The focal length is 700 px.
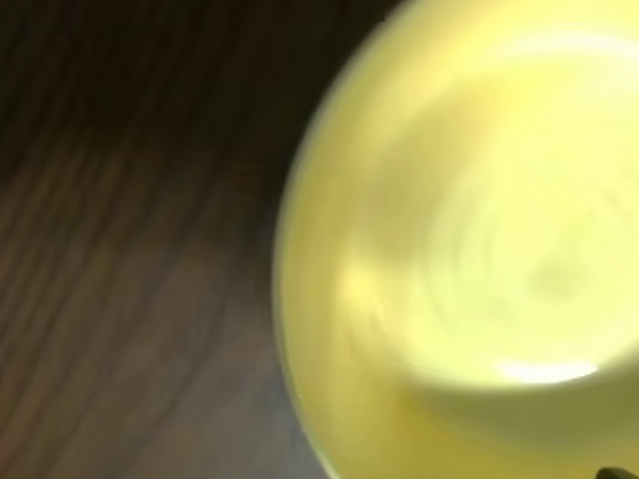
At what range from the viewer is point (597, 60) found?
149 millimetres

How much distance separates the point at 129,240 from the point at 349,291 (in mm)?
52

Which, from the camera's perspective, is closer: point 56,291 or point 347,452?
point 347,452

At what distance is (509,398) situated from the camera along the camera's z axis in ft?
0.526

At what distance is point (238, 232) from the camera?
15.7 centimetres

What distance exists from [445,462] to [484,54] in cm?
8.7

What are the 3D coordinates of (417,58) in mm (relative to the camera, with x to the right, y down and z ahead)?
(19, -37, 146)

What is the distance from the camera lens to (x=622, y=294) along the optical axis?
6.20 inches

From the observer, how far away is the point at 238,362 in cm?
16.2

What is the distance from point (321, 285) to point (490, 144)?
0.047 meters

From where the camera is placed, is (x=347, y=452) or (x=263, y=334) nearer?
(x=347, y=452)

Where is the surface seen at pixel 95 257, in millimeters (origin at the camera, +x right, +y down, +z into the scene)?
(-53, 4, 158)

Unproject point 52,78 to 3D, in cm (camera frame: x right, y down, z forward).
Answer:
(-6.0, -3.6, 15.2)

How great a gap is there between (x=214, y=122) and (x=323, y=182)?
3.1 cm

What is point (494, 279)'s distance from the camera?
0.156 metres

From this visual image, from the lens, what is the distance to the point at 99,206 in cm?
15.6

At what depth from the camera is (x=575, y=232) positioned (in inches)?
6.11

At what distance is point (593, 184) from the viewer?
0.154 metres

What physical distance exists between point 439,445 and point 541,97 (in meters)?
0.077

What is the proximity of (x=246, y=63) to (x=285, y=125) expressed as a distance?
0.052 ft
